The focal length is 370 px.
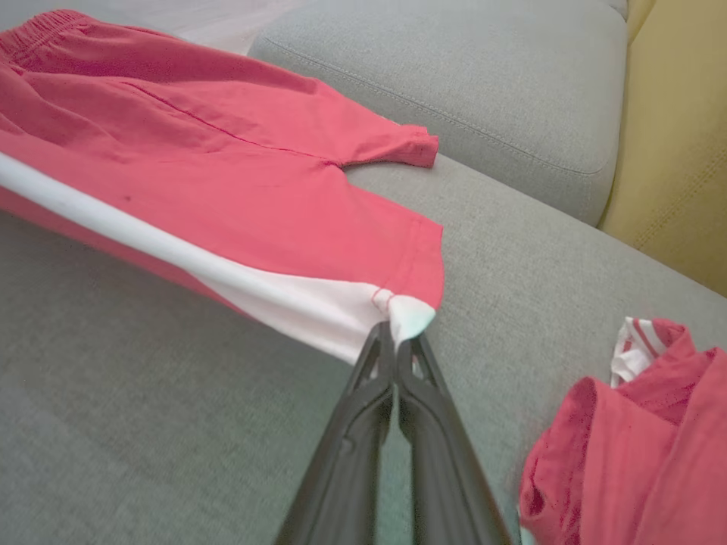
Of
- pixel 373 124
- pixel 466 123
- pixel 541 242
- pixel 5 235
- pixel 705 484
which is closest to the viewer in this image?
pixel 705 484

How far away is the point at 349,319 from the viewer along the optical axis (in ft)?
0.400

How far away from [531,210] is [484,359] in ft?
0.571

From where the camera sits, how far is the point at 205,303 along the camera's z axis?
191mm

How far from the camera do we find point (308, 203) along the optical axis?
0.752 feet

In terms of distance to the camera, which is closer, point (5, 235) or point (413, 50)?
point (5, 235)

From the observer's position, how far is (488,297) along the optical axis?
8.70 inches

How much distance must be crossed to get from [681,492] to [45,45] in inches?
16.75

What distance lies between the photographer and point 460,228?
0.263 metres

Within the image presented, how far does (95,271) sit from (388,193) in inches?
7.20

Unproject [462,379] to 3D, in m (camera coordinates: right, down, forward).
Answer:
(0.050, 0.054, 0.181)

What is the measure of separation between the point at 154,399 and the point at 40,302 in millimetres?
79

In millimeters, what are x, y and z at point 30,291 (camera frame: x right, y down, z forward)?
(-159, 9, 185)

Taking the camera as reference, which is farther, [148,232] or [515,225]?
[515,225]

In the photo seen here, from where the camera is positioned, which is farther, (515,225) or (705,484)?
(515,225)

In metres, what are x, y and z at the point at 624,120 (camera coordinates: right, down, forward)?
(0.467, -0.274, 0.649)

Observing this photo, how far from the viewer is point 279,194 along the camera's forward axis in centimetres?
23.3

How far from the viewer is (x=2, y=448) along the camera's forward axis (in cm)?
14.3

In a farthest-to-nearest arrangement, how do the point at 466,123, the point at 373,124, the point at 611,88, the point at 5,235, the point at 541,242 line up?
1. the point at 611,88
2. the point at 466,123
3. the point at 373,124
4. the point at 541,242
5. the point at 5,235

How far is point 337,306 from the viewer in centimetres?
12.5

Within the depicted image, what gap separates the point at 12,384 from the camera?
0.519ft

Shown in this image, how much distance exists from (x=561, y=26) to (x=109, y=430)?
37.75 inches

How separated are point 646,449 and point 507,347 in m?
0.079
